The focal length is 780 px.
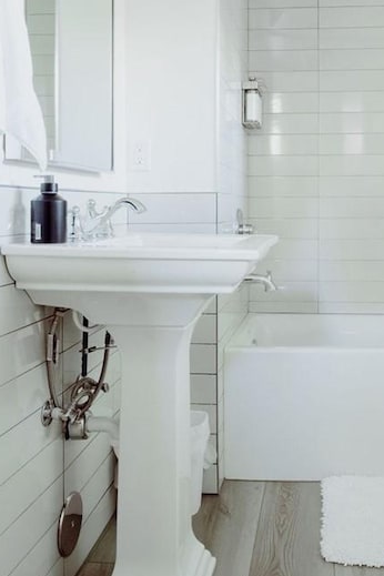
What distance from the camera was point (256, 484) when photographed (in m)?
2.93

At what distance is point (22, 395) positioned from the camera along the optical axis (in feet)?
6.07

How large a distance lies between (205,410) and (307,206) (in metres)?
1.48

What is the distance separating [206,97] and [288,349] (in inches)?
38.4

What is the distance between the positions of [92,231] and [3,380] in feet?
1.78

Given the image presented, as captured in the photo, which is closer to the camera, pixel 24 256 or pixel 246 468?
pixel 24 256

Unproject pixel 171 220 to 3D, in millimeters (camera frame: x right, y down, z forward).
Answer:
(-72, -240, 2766)

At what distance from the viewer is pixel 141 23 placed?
8.92 feet

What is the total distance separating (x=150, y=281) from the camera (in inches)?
67.1

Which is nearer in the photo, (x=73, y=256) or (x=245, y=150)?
(x=73, y=256)

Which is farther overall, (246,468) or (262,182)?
(262,182)

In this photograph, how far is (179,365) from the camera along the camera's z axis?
77.5 inches

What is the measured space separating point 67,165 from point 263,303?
6.70ft

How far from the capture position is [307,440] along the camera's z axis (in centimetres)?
294

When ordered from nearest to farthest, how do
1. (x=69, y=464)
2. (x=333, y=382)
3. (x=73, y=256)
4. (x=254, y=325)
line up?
(x=73, y=256), (x=69, y=464), (x=333, y=382), (x=254, y=325)

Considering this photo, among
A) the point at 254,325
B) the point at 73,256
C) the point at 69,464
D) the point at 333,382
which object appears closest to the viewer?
the point at 73,256

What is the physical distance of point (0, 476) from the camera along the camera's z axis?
5.69 ft

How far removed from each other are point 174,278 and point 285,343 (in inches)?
89.7

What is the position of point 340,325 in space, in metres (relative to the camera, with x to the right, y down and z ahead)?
(0.74, 0.18, 3.93)

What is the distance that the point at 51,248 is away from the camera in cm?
172

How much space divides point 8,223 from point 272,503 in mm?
1479

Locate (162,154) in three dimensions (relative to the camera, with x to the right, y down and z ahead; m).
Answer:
(-0.11, -0.47, 2.76)

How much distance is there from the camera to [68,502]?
2139 mm
